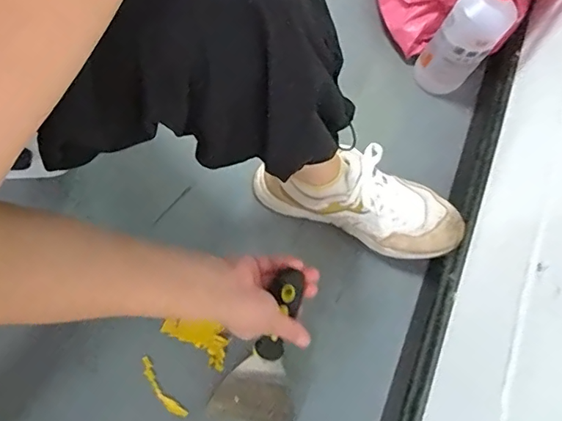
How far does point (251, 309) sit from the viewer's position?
17.13 inches

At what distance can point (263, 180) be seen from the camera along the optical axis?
0.64m

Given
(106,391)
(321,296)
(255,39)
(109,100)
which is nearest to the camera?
(255,39)

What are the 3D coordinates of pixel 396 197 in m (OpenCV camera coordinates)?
(0.133, -0.018, 0.607)

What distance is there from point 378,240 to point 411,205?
0.196 ft

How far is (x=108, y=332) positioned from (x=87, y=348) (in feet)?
0.10

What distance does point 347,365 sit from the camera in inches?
25.77

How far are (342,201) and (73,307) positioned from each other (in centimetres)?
34.5

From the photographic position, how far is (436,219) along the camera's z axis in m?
0.61

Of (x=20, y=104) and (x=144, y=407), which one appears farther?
(x=144, y=407)

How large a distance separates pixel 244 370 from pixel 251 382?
15 mm

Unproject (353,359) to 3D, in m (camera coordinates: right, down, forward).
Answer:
(0.086, 0.185, 0.658)

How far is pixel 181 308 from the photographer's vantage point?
1.252 ft

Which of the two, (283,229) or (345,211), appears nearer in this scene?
(345,211)

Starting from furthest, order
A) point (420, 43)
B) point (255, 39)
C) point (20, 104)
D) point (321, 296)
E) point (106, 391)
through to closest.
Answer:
1. point (420, 43)
2. point (321, 296)
3. point (106, 391)
4. point (255, 39)
5. point (20, 104)

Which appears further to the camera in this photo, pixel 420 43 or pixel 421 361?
pixel 420 43

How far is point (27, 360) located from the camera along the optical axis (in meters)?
0.54

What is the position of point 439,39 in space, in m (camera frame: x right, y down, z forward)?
(0.216, -0.238, 0.698)

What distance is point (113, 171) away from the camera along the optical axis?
63.0cm

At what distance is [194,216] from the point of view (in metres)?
0.65

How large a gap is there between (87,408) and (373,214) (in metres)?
0.40

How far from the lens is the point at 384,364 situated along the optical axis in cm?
66.3

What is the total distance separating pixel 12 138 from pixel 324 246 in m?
0.52
